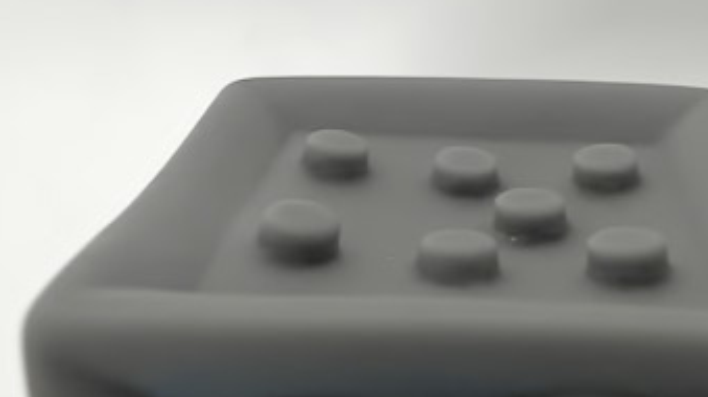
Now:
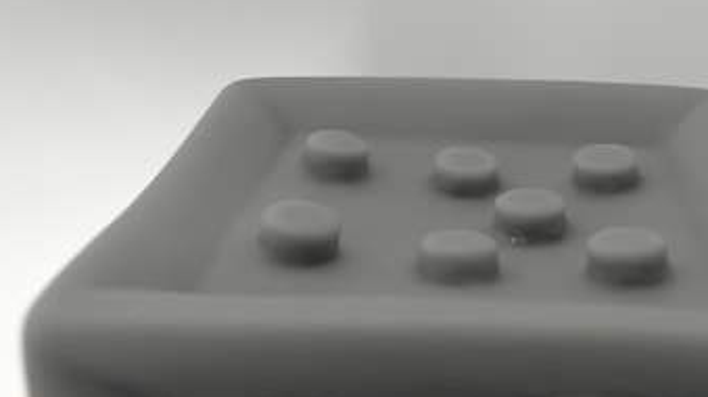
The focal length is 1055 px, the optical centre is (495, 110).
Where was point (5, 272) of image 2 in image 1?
out of view
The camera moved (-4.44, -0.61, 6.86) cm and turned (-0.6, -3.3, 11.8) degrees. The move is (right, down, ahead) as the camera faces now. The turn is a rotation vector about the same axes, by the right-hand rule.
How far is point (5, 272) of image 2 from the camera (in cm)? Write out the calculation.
Same point in image 1: out of view, so can't triangulate
Depth ~ 14.9 cm
